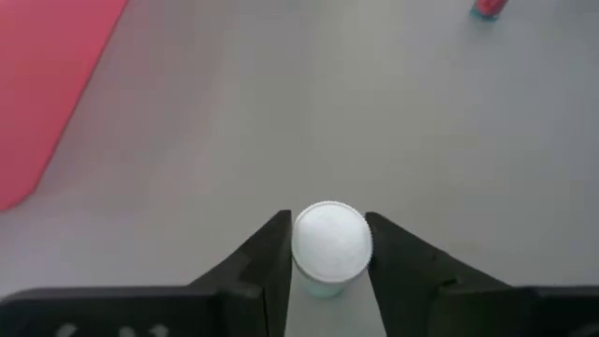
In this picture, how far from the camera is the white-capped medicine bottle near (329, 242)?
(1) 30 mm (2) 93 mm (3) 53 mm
2

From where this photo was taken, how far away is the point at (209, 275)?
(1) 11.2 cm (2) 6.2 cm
2

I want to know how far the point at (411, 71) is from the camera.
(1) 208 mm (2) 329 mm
1

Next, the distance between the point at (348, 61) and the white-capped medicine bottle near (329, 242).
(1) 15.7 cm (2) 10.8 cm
1

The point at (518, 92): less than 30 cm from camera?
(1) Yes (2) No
1

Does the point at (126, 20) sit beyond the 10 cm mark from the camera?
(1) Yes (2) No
1

